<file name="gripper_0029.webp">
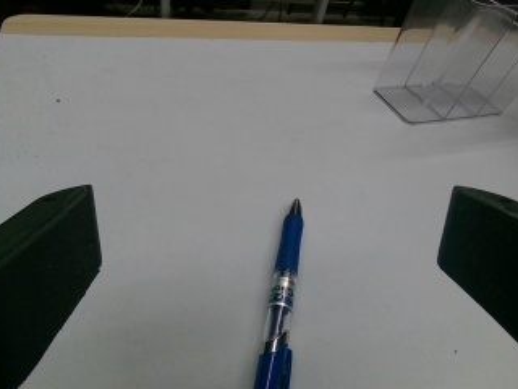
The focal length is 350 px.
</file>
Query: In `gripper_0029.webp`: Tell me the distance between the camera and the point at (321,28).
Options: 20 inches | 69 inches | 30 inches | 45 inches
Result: 20 inches
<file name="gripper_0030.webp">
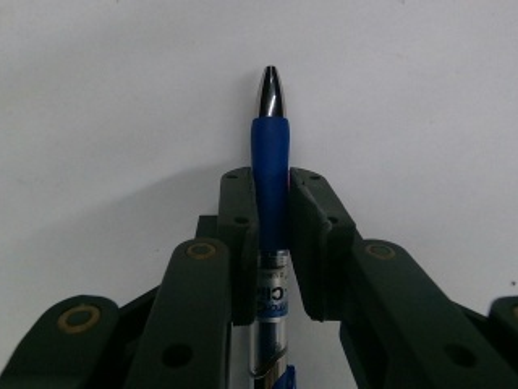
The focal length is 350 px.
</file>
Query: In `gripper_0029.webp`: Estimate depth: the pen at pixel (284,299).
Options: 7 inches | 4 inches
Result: 7 inches
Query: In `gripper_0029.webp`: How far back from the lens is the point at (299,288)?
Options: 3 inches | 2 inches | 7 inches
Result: 7 inches
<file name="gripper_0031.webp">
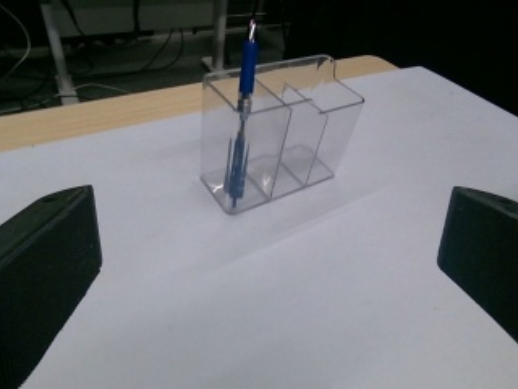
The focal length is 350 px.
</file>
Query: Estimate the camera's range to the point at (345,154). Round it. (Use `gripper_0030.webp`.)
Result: 5 inches
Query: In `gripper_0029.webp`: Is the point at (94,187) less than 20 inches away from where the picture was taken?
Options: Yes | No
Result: Yes
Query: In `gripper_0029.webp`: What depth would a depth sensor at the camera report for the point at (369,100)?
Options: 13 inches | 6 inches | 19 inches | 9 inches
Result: 13 inches
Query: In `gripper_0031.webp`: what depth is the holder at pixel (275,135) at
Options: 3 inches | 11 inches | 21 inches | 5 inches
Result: 11 inches
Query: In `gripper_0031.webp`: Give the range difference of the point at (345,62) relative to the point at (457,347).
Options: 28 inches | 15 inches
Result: 15 inches
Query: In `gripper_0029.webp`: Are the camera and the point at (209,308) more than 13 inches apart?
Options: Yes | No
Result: No
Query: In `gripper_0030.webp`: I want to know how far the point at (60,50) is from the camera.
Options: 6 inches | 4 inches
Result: 4 inches
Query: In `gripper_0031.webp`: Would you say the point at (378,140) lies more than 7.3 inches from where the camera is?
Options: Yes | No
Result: Yes
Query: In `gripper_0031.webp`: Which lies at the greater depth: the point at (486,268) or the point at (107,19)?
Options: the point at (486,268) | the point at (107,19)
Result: the point at (107,19)
